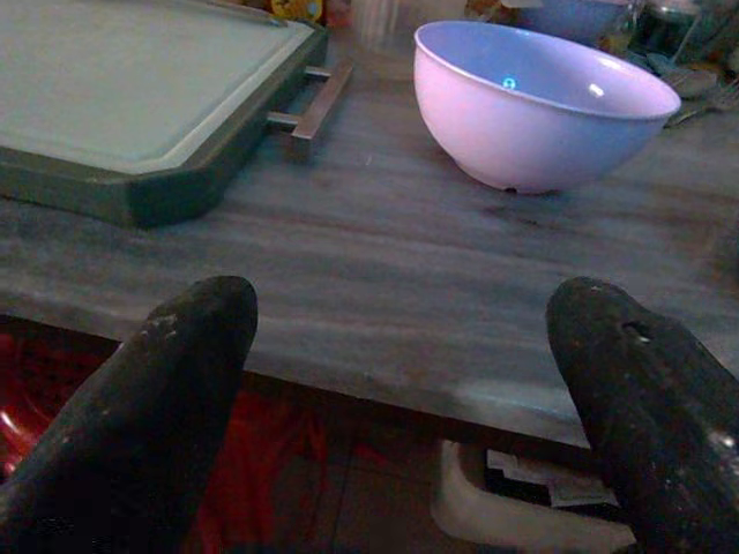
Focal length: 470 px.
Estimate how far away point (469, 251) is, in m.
0.223
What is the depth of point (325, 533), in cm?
79.3
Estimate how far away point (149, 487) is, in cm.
6.1
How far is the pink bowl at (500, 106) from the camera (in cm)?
22.0
